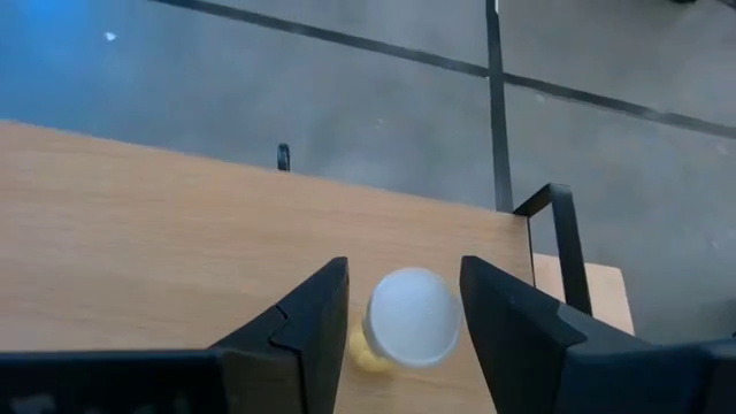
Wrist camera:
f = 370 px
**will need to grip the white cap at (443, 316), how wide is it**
1.0 in

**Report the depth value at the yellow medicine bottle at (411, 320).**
3.9 in

